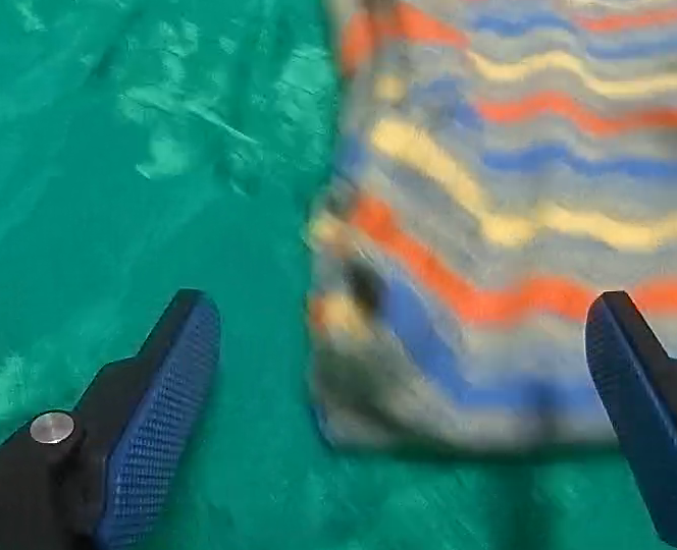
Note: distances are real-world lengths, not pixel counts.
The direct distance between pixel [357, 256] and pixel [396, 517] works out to 6.7 cm.
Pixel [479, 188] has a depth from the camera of 18.4 cm.
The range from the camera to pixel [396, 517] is 14.5 cm.
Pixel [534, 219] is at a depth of 18.3 cm.
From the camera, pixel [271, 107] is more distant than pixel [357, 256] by 4.4 cm.
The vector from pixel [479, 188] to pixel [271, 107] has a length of 7.5 cm.
